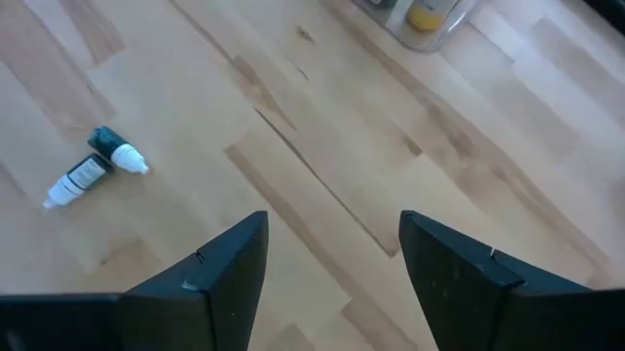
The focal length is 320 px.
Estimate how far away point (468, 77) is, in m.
0.31
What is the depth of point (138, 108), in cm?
26.1
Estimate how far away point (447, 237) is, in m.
0.08
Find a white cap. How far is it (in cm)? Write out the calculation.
Location: (127, 157)
Opposite edges: (117, 149), (144, 174)
Span in the image = √((144 − 117)² + (174 − 149)²) = 37 px
True span ≈ 2.6 cm
Distance from the camera = focal length × true span / span in the image = 320 × 2.6 / 37 = 22.5 cm
